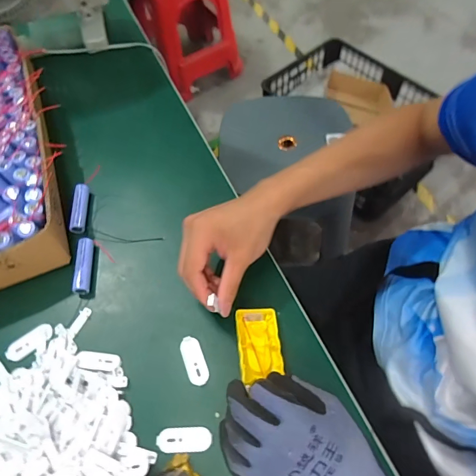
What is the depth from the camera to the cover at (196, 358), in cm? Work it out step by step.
Edge pixels: (185, 336), (202, 386)
True size across the view ≈ 5.4 cm
Size in the image = √((202 − 185)² + (386 − 336)²) = 53 px
Focal length ≈ 370 px
Depth = focal length × true size / size in the image = 370 × 5.4 / 53 = 37.7 cm
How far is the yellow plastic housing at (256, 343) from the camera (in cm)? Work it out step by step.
Edge pixels: (238, 309), (248, 387)
True size across the view ≈ 8.0 cm
Size in the image = √((248 − 238)² + (387 − 309)²) = 79 px
Depth = focal length × true size / size in the image = 370 × 8.0 / 79 = 37.5 cm
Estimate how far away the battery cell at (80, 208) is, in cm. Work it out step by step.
Edge pixels: (83, 183), (76, 233)
True size across the view ≈ 6.5 cm
Size in the image = √((83 − 76)² + (233 − 183)²) = 50 px
Depth = focal length × true size / size in the image = 370 × 6.5 / 50 = 48.1 cm
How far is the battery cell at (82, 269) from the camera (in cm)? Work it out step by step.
Edge pixels: (86, 237), (80, 295)
True size across the view ≈ 6.8 cm
Size in the image = √((86 − 80)² + (295 − 237)²) = 58 px
Depth = focal length × true size / size in the image = 370 × 6.8 / 58 = 43.4 cm
